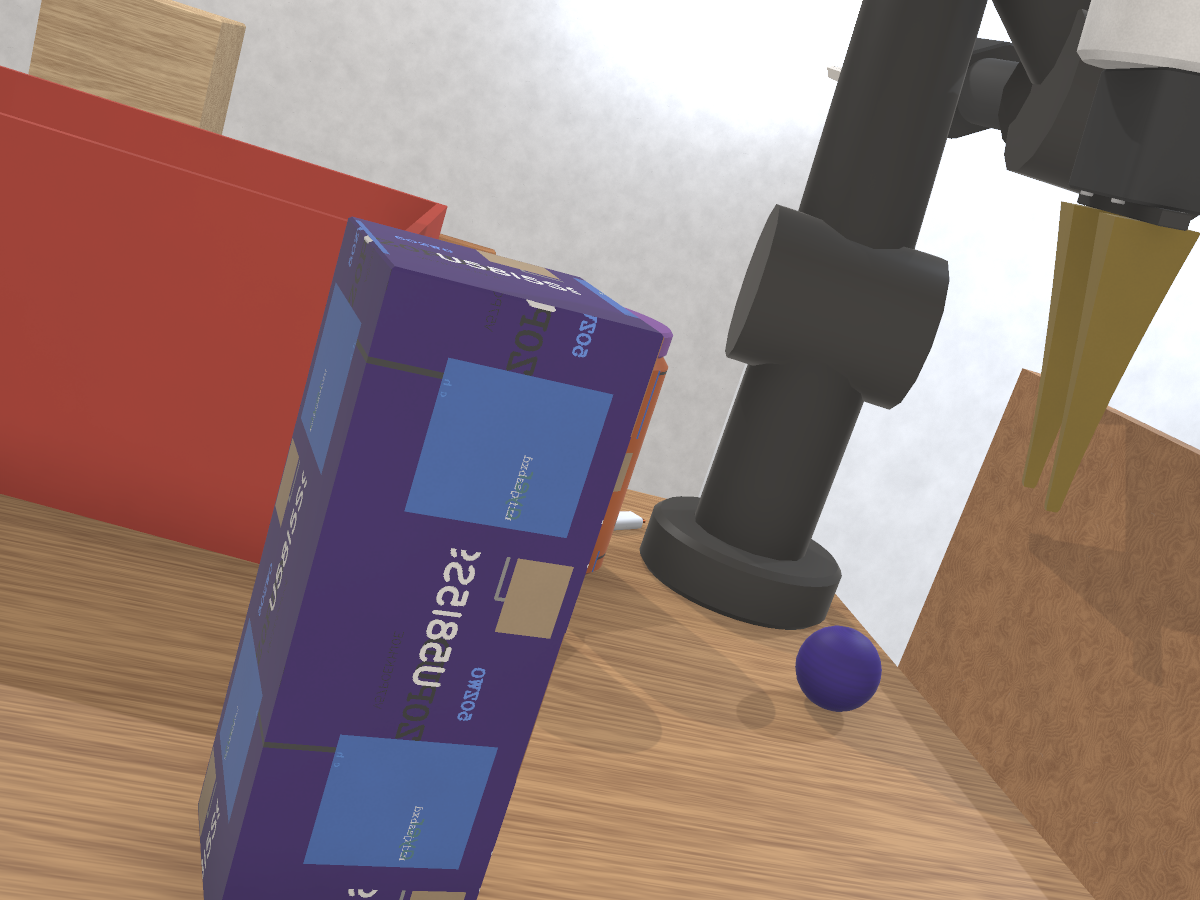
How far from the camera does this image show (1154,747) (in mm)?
705

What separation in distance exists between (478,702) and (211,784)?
103 millimetres

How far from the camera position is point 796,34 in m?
3.739

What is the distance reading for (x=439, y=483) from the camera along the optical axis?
0.301 metres

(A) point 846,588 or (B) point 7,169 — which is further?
(A) point 846,588

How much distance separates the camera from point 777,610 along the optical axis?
0.695 meters

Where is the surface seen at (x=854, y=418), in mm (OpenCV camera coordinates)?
(152, -19, 709)

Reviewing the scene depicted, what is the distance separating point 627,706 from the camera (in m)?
0.550

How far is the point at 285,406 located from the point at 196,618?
106 mm

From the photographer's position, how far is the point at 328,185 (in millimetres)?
712

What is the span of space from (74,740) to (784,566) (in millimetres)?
421

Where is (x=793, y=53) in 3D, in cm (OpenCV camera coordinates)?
(61.1, -125.2, 375.6)

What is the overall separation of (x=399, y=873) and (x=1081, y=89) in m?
0.541

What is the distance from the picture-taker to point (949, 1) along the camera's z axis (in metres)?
0.692

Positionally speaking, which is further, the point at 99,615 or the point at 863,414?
the point at 863,414

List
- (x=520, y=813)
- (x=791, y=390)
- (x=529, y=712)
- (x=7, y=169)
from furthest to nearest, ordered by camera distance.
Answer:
(x=791, y=390) → (x=7, y=169) → (x=520, y=813) → (x=529, y=712)

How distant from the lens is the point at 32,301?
533mm
